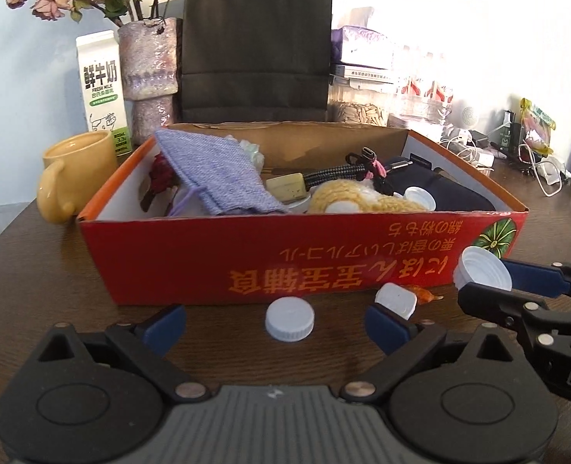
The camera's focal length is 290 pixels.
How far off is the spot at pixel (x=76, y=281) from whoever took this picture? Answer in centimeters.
19.2cm
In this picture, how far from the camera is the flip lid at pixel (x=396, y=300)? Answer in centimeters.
17.8cm
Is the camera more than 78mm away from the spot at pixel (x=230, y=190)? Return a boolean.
true
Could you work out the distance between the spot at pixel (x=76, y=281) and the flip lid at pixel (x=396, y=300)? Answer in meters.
0.247m
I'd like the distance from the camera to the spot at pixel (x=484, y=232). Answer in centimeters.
17.8cm
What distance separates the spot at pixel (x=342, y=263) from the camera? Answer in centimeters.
17.3cm
